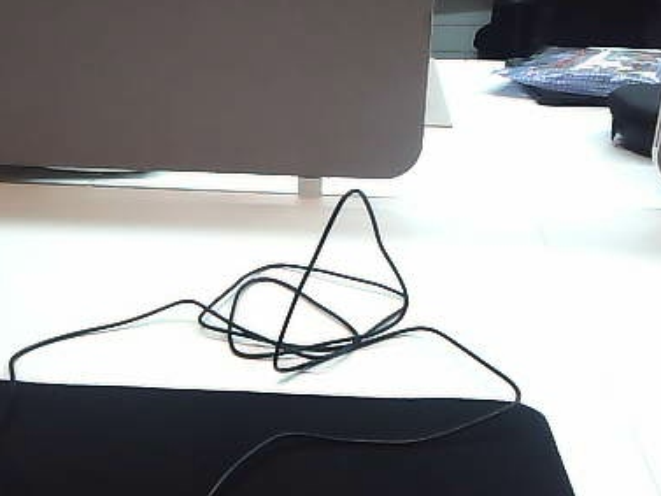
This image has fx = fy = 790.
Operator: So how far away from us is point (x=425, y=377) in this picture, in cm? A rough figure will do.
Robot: 46 cm.
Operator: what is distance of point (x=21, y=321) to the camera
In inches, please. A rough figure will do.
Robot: 20 in.
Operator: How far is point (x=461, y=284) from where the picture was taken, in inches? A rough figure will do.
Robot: 23 in.
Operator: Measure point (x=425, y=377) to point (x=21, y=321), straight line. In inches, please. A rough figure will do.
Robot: 10 in.
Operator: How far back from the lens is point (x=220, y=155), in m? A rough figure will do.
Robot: 0.73 m.
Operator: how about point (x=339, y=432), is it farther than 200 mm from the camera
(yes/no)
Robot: Yes.
